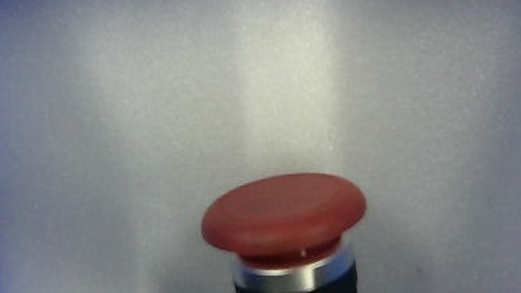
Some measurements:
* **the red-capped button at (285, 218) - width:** 3.7 cm.
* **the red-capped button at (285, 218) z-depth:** 14.2 cm.
